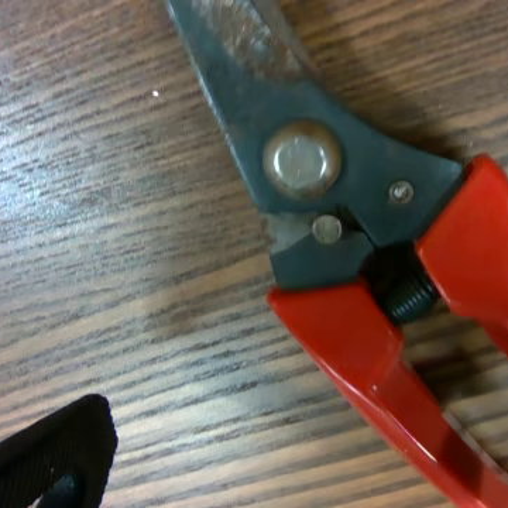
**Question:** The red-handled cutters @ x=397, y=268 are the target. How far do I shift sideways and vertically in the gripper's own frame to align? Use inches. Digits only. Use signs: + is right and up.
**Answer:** (0.6, 1.2)

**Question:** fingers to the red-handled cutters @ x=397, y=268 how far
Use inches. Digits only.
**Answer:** 1.4

